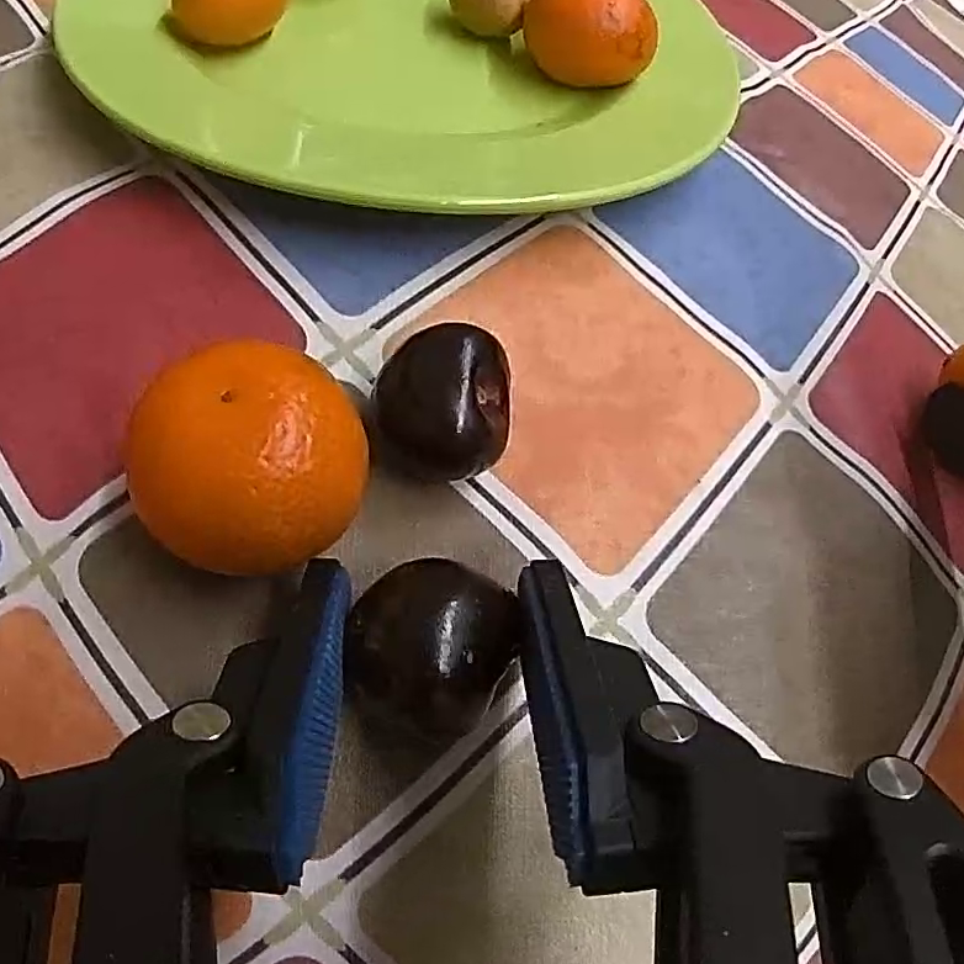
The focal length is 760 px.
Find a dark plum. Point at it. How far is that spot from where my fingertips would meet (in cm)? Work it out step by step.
Where the fingertips would meet: at (431, 586), depth ~ 13.1 cm
Dark plum: at (430, 645), depth ~ 10.7 cm
Forward = object depth - fingertip depth = 10.7 - 13.1 = -2.4 cm
Right of the fingertips ~ 0.0 cm
Down from the fingertips ~ 0.3 cm
Distance = sqrt(forward**2 + right**2 + down**2) = sqrt((-2.4)**2 + 0.0**2 + 0.3**2) = 2.4 cm
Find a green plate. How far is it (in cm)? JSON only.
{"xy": [403, 107], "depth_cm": 20.0}
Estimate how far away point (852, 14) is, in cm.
33.6
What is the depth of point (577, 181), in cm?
17.2
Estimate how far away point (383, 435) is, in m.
0.15
